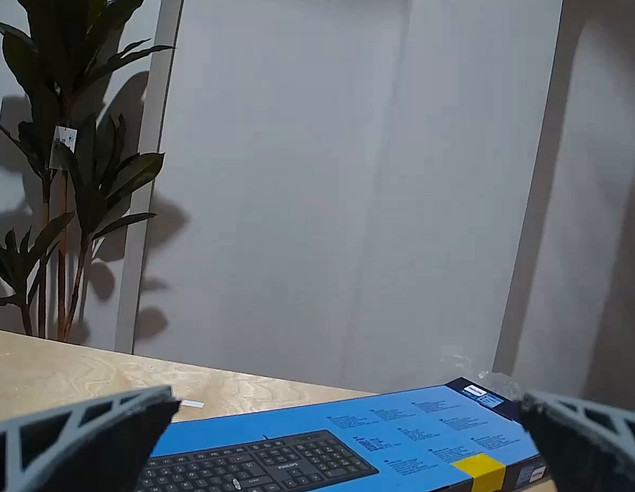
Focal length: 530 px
Q: What's the range from the camera to the box @ (338, 469)?
A: 0.38 m
Q: Need depth of the spot at (270, 216) from the camera.
A: 1.90 m
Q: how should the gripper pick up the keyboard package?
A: Grip it across its narrower dimension near the middle so it stays balanced, and don't squeeze hard enough to crush the cardboard.
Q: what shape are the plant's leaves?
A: They're long and narrow, tapering to pointed tips.
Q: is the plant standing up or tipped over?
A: The plant is standing upright.
Q: Can you tell how far the spot at (465, 345) is from the camera?
A: 1.74 m
